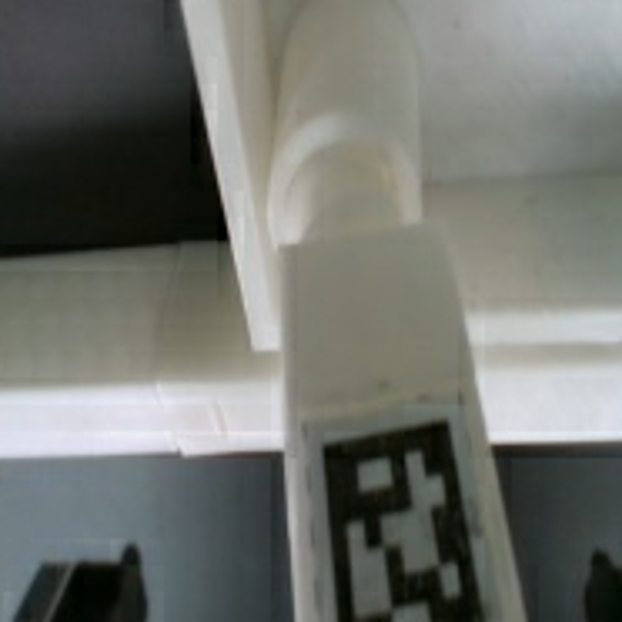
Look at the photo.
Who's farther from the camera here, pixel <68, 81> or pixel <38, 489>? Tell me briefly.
Pixel <38, 489>, it's more distant.
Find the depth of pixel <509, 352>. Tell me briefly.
Pixel <509, 352> sits about 0.132 meters away.
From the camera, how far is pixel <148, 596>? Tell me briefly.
About 0.295 meters from the camera.
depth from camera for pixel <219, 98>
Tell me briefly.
0.103 meters from the camera.
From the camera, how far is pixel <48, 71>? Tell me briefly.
It's roughly 0.141 meters from the lens.
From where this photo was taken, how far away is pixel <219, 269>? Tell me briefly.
It's roughly 0.160 meters from the lens.
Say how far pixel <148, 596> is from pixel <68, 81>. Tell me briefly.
Somewhere around 0.198 meters.
